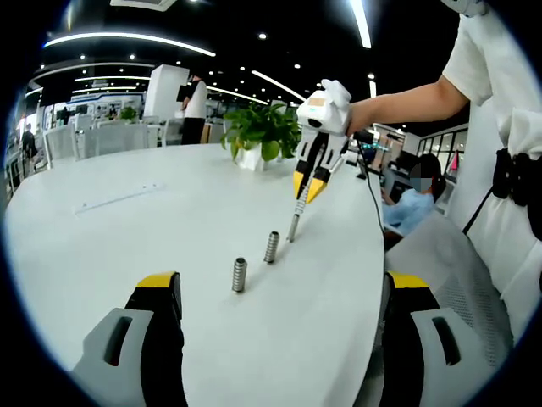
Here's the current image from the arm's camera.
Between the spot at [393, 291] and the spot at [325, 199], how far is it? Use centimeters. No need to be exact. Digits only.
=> 55
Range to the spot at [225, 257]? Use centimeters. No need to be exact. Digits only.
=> 27
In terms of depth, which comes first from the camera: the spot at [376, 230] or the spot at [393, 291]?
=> spot at [393, 291]
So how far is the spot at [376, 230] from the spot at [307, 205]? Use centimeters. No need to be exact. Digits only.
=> 23
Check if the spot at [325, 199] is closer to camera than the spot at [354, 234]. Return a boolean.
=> false
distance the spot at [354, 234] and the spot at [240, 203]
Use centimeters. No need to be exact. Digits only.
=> 30
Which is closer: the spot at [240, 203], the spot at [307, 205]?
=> spot at [240, 203]
